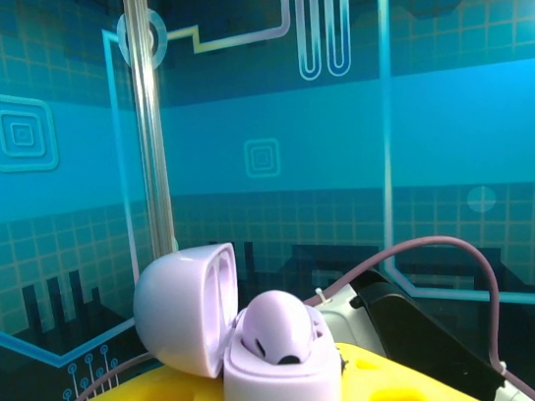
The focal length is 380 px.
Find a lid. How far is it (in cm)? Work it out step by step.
Position in the image: (186, 292)
Opposite edges: (185, 250), (185, 372)
Apparent size = 372 - 250 = 122 px
Real size ≈ 2.2 cm
Depth = focal length · real size / apparent size = 380 · 2.2 / 122 = 6.9 cm
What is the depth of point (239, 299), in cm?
85.3
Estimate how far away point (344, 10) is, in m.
0.662
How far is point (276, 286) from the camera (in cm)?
81.3
